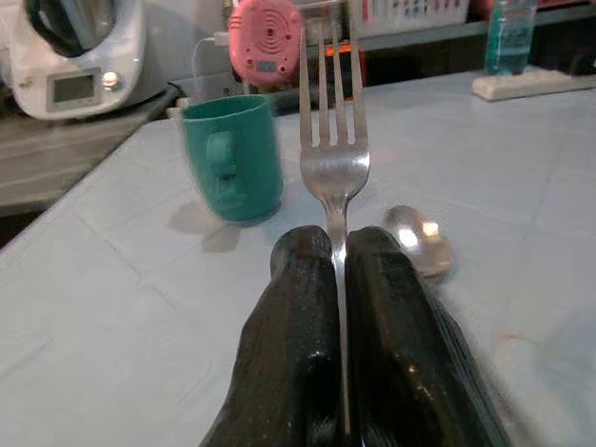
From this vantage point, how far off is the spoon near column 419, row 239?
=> From the lens, the spoon near column 419, row 239 is about 0.242 metres away.
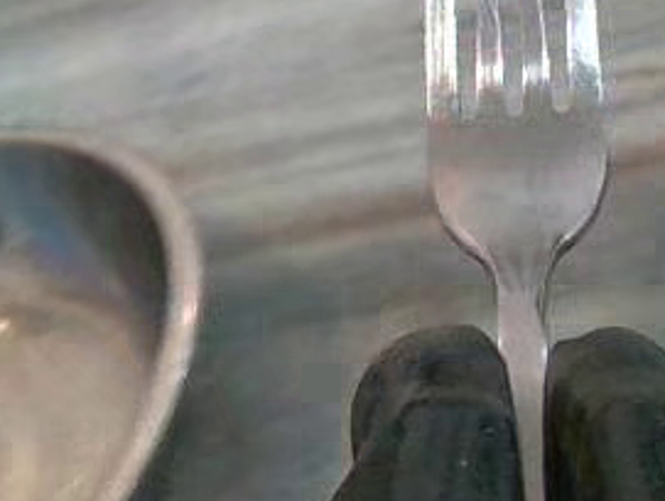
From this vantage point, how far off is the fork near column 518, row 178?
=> From the lens, the fork near column 518, row 178 is about 0.128 metres away.
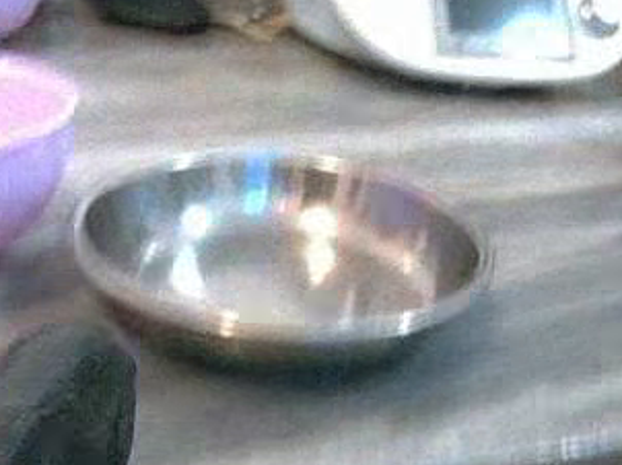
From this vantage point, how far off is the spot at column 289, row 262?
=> From the lens, the spot at column 289, row 262 is about 0.350 metres away.
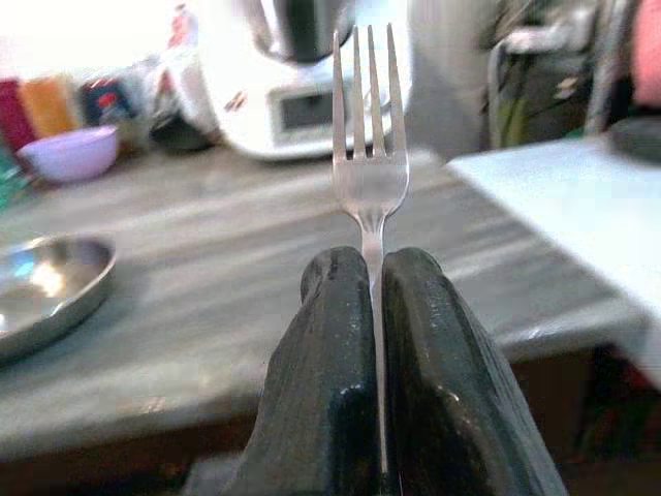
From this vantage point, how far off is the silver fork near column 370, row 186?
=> From the lens, the silver fork near column 370, row 186 is about 0.125 metres away.
